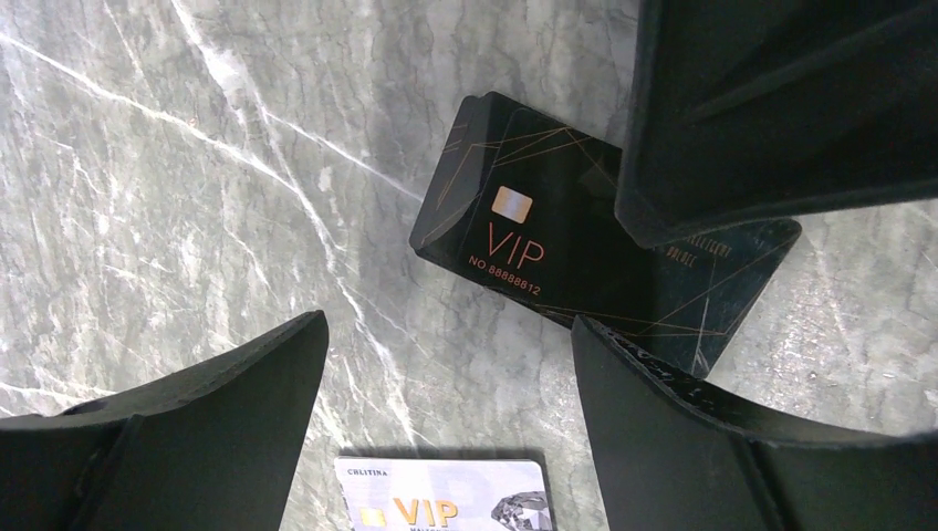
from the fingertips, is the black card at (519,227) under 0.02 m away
No
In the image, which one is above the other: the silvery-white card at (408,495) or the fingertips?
The fingertips appear above the silvery-white card at (408,495) in the image.
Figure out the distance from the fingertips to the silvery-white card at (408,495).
It measures 8.4 cm.
